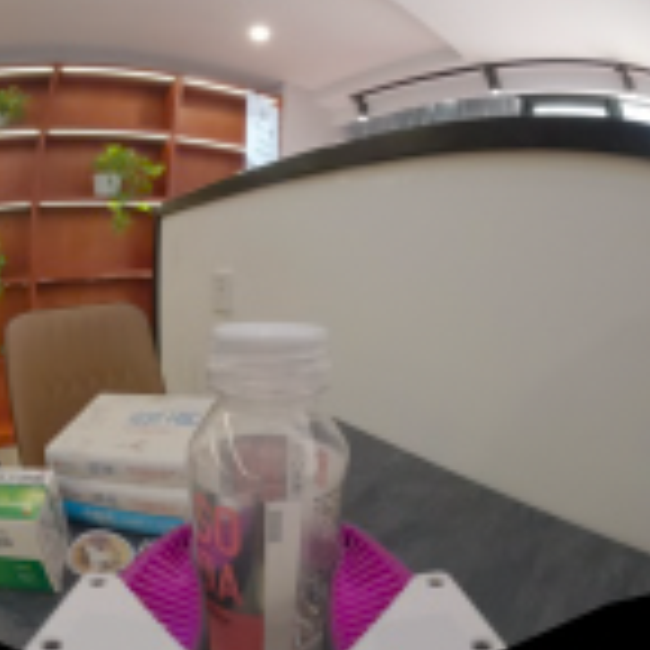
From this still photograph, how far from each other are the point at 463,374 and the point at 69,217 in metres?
2.261

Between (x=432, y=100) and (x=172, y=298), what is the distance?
6.868ft

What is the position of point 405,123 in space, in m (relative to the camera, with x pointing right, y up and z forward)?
(0.602, 1.391, 2.409)

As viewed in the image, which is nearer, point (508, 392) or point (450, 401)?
point (508, 392)

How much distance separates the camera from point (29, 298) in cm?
173.3

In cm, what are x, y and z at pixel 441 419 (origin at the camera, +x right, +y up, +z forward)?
(14.8, -11.3, 46.3)

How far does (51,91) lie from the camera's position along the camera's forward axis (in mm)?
1491

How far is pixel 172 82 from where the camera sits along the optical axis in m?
1.991

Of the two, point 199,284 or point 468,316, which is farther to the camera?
point 199,284

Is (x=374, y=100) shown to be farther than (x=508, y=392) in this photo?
Yes

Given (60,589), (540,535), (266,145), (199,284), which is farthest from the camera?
(199,284)

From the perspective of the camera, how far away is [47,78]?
151.5 centimetres

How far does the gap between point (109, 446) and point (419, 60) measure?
260.4 cm

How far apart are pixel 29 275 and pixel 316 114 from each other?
2253 millimetres

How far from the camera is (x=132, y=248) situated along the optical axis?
216.6 centimetres

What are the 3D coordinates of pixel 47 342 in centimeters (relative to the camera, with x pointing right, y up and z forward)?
(-62.2, -2.8, 72.5)

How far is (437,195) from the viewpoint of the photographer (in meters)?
0.445

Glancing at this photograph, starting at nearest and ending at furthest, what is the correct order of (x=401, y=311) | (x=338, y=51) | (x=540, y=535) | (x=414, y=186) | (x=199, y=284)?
(x=540, y=535) < (x=414, y=186) < (x=401, y=311) < (x=199, y=284) < (x=338, y=51)

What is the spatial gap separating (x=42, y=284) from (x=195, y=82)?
5.164ft

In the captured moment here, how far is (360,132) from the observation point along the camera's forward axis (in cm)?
268.5

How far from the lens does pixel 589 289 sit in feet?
1.037

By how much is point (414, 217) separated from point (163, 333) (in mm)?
950

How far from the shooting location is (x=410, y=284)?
19.23 inches
